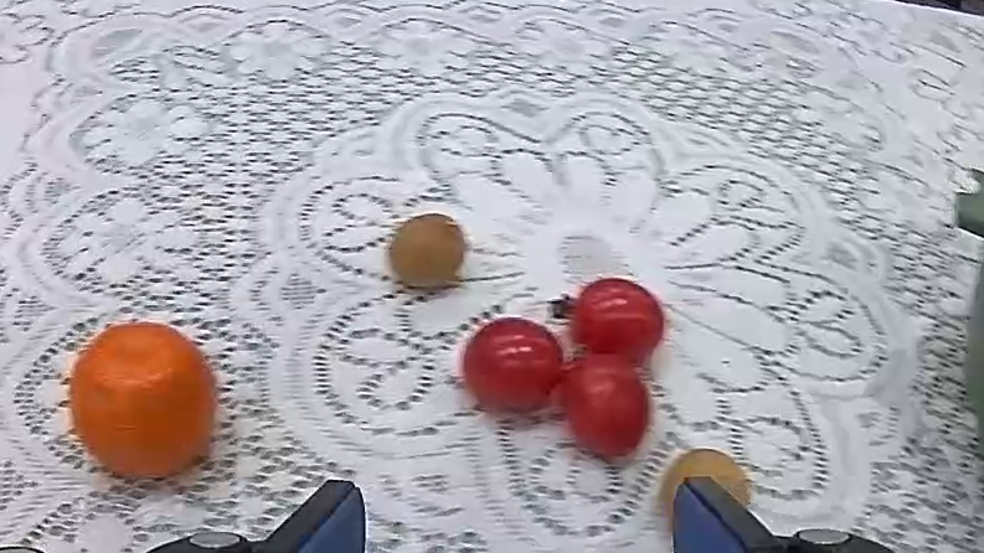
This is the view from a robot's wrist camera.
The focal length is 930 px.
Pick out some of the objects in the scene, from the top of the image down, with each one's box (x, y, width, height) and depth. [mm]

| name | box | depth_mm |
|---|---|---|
| small brown ball | [388, 213, 79, 77] | 316 |
| red tomato | [570, 278, 95, 85] | 297 |
| red tomato | [460, 317, 105, 96] | 278 |
| orange fruit | [68, 321, 148, 158] | 232 |
| red tomato | [558, 353, 93, 107] | 271 |
| small brown ball | [659, 449, 92, 75] | 260 |

